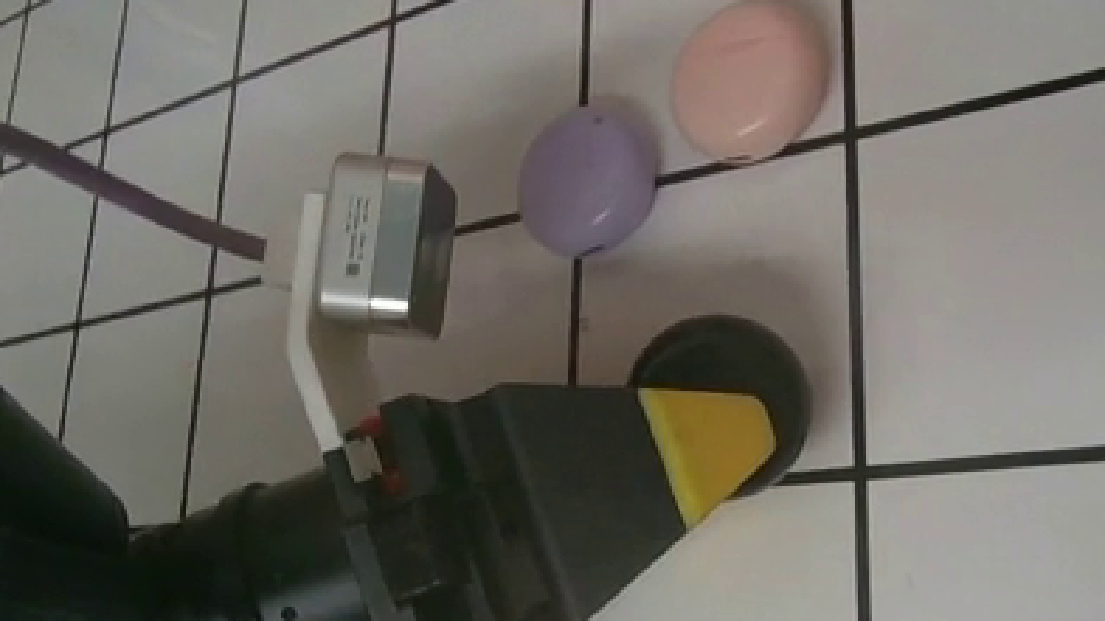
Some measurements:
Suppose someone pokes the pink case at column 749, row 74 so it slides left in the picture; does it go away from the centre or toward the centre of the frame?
toward the centre
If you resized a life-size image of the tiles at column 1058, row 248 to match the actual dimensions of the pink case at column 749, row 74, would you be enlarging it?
no
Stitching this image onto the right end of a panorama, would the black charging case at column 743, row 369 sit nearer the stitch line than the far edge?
no
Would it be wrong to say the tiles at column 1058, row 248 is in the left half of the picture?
yes
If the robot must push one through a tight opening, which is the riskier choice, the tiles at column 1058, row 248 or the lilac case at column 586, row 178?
the tiles
